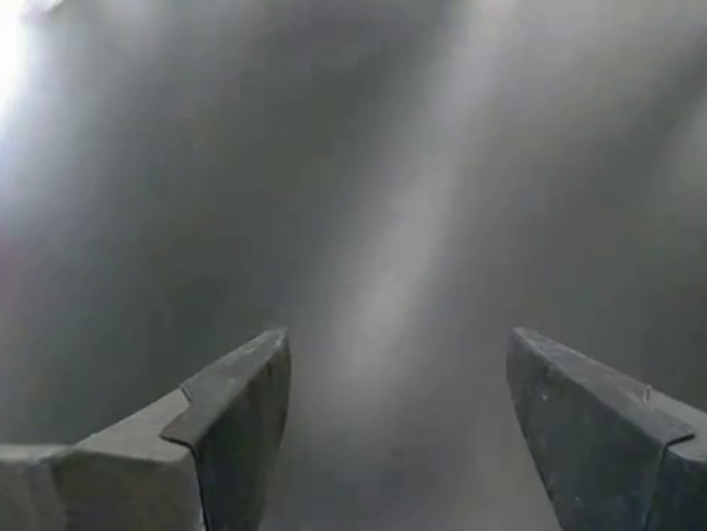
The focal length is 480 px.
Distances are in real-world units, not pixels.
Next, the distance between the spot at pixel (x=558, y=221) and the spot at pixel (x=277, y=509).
19.7 cm
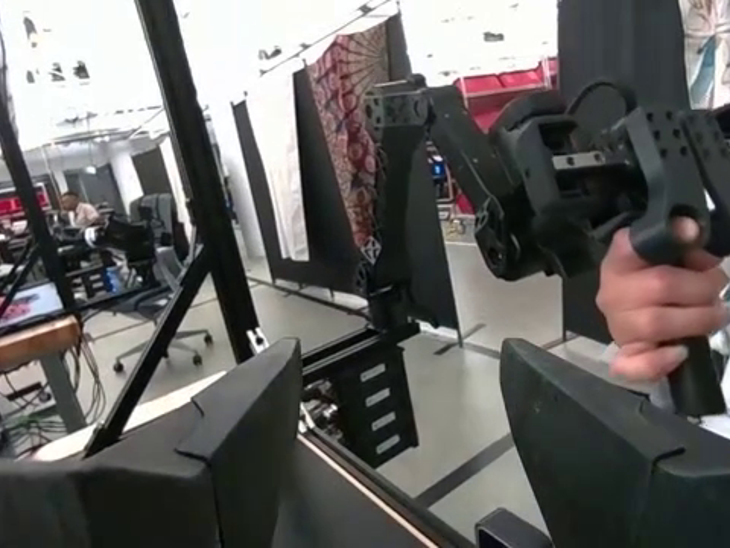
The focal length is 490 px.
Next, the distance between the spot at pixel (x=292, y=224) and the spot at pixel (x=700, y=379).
353.0 cm
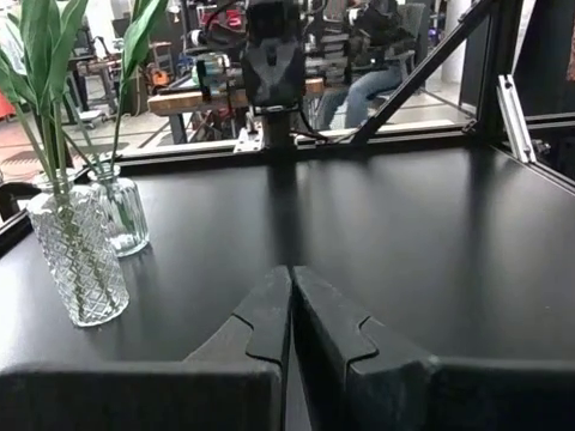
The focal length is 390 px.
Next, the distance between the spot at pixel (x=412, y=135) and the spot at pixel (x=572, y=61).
259.9 cm
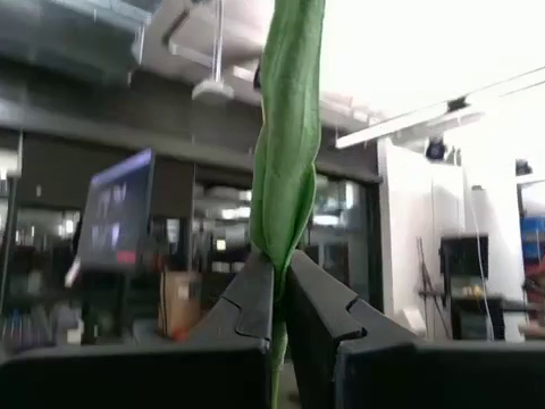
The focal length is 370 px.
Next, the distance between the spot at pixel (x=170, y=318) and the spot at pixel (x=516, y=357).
232.4 cm
